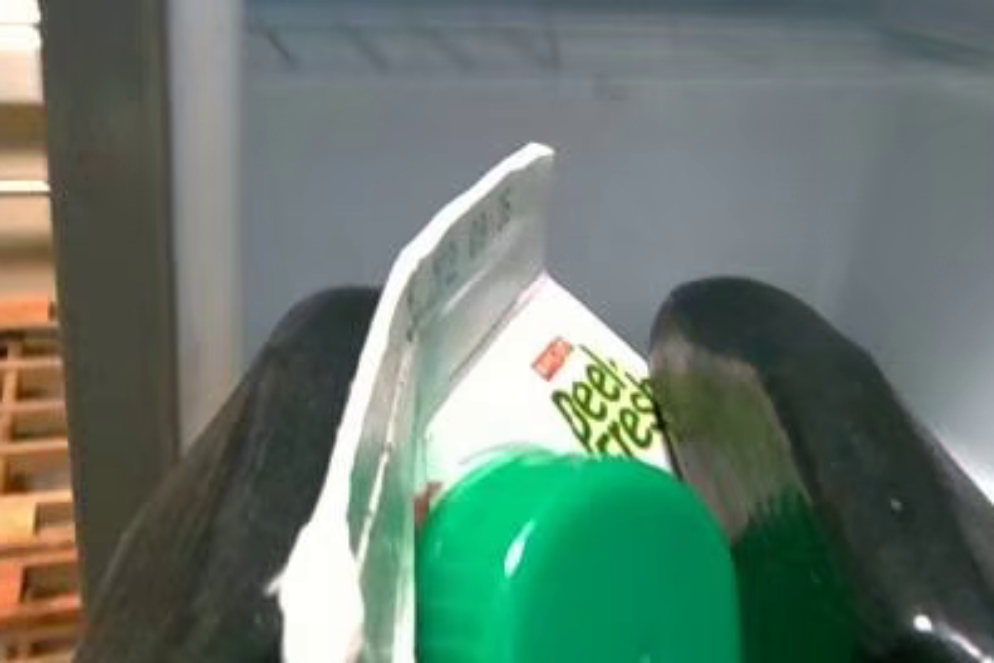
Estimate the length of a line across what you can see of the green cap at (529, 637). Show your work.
Real size ≈ 2.2 cm
Edge pixels: (417, 637), (739, 637)
Size in the image = 739 - 417 = 322 px
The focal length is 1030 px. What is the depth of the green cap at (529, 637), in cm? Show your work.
Distance = focal length · real size / size in the image = 1030 · 2.2 / 322 = 7.0 cm
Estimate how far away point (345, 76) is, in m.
0.337
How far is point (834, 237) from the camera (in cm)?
50.9
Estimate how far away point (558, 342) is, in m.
0.101
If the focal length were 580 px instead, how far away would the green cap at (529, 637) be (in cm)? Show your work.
Distance = focal length · real size / size in the image = 580 · 2.2 / 322 = 4.0 cm
